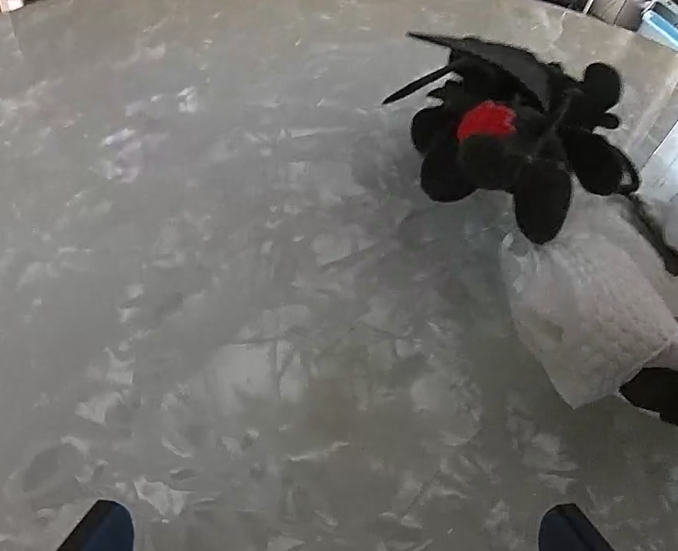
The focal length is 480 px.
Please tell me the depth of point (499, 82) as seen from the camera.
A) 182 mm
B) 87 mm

A) 182 mm

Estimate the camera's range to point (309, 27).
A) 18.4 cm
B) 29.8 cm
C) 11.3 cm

B) 29.8 cm

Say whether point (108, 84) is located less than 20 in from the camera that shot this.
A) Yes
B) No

A) Yes

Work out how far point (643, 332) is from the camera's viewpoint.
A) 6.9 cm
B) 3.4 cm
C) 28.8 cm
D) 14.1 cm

D) 14.1 cm

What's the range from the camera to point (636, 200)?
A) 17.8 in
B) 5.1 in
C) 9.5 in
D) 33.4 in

C) 9.5 in

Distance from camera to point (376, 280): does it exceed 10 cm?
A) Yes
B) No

A) Yes

